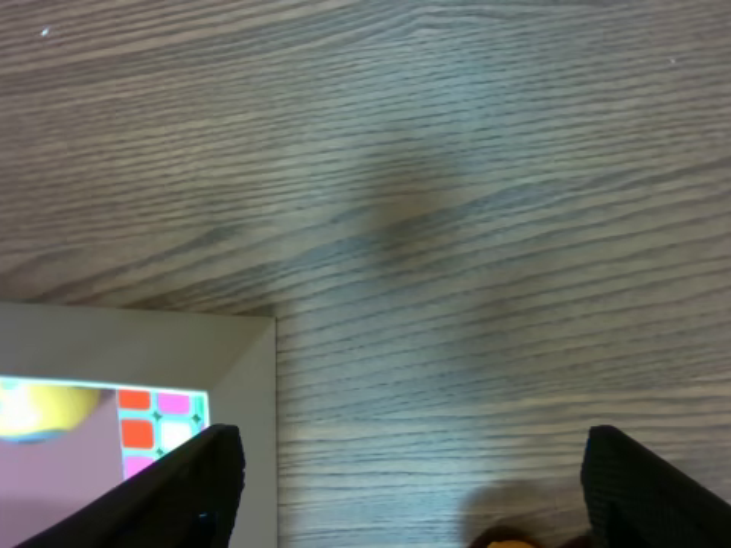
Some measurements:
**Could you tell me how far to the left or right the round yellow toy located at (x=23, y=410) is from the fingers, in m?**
Around 0.179 m to the left.

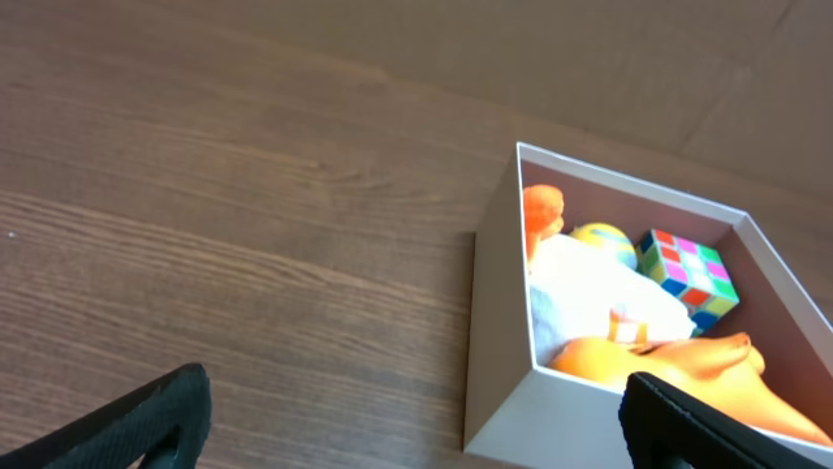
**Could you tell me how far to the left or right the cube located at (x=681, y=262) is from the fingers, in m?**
Around 0.199 m to the right.

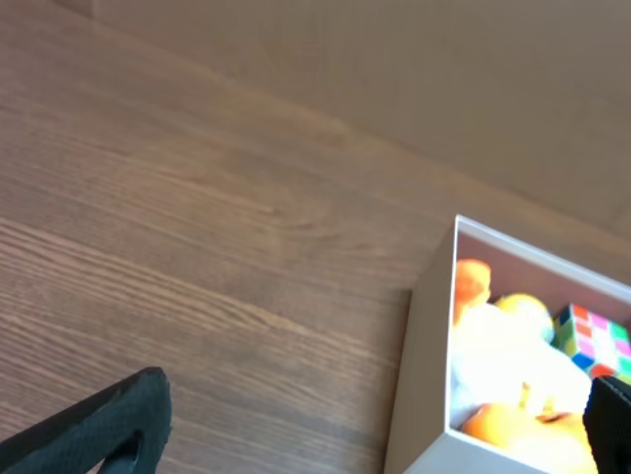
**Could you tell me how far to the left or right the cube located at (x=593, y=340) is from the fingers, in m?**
Around 0.178 m to the right.

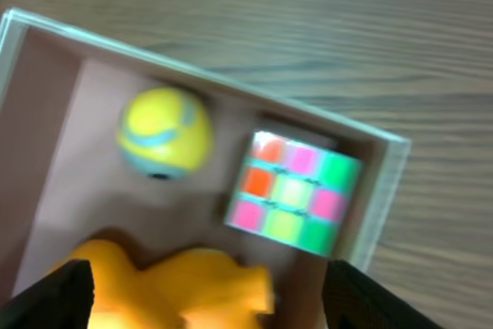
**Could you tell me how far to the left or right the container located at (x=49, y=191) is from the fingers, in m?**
Around 0.114 m to the left.

